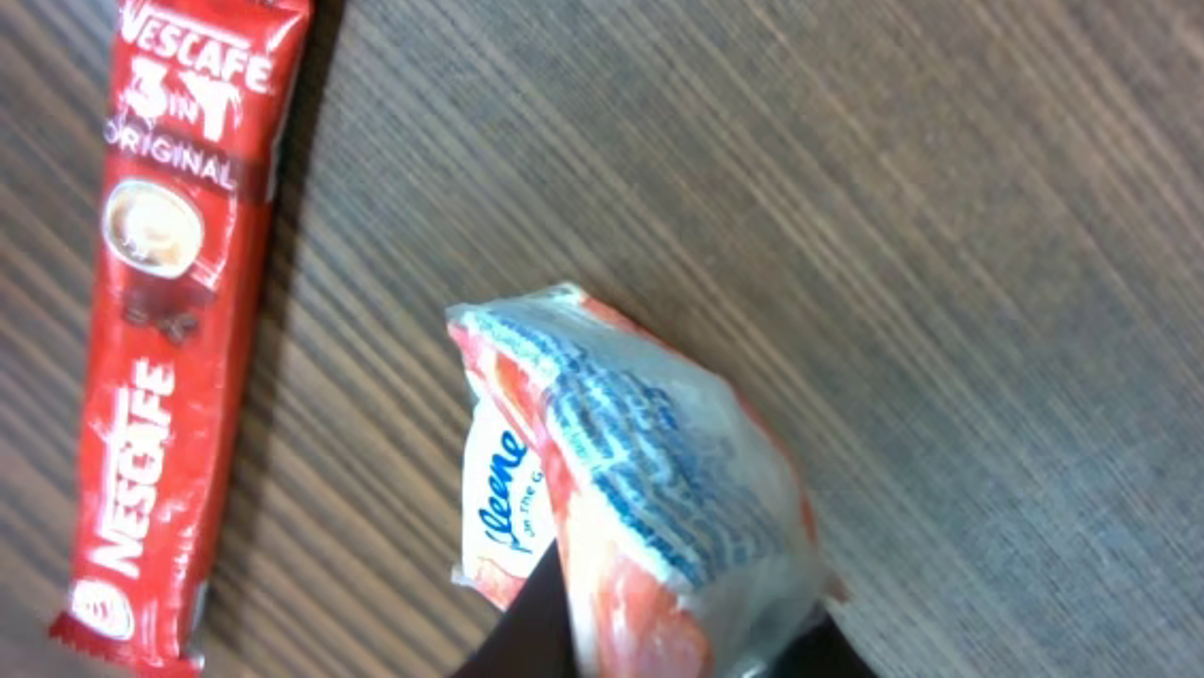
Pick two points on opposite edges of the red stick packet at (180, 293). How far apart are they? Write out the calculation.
Real span: about 2.8 cm
Edges: (96, 279), (254, 306)
Span in the image = sqrt((254 - 96)^2 + (306 - 279)^2) = 160 px
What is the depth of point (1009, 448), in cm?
11.9
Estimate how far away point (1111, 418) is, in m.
0.115
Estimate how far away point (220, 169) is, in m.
0.113
